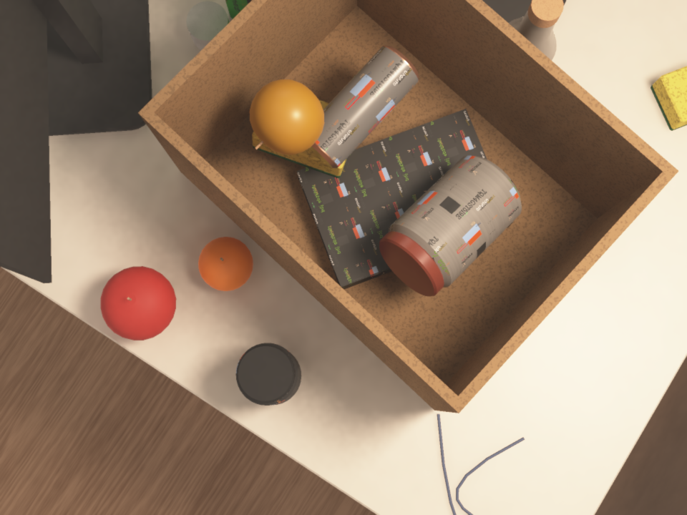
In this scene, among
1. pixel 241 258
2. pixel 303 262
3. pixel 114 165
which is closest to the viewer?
pixel 303 262

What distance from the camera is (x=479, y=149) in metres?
1.021

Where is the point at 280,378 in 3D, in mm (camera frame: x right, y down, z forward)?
(-64, 123, 919)

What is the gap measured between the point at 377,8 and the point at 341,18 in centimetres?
5.2

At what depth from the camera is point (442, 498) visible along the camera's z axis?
996mm

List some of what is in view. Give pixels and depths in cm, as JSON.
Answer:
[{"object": "cylinder", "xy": [206, 22], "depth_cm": 104.2}]

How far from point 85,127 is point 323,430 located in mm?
444

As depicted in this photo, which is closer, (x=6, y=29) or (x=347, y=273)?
(x=6, y=29)

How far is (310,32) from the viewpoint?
1.021 meters

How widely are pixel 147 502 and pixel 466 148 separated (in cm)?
93.7

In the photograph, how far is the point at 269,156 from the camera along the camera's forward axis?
3.457 ft

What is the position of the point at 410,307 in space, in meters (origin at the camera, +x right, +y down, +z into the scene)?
(0.076, 0.056, 1.026)

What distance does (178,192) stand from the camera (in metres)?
1.050

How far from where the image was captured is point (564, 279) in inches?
32.08

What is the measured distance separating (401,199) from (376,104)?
0.409 ft

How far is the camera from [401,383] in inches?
39.99

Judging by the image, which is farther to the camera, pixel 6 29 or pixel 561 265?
pixel 561 265

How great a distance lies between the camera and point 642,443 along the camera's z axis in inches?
50.31
